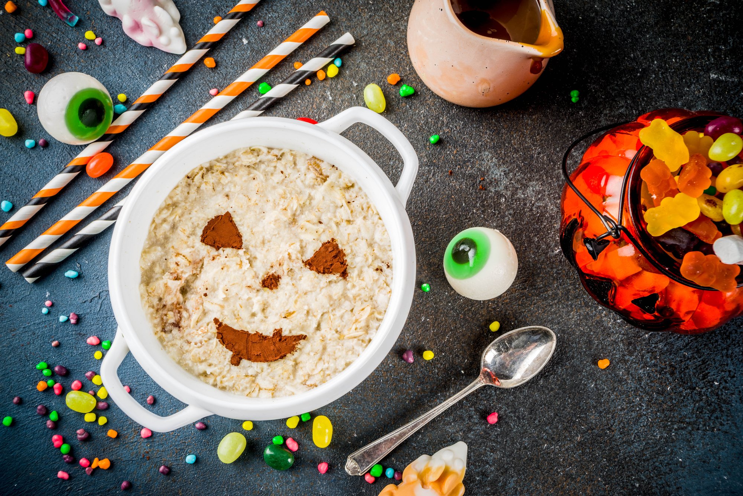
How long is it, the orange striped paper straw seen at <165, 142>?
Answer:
20.6 centimeters
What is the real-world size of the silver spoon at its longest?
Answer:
12.6 centimeters
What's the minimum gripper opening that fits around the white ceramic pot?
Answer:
17.4 centimeters
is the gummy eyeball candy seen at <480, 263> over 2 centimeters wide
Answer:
yes
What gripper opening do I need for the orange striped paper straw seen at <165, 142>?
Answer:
0.6 centimeters
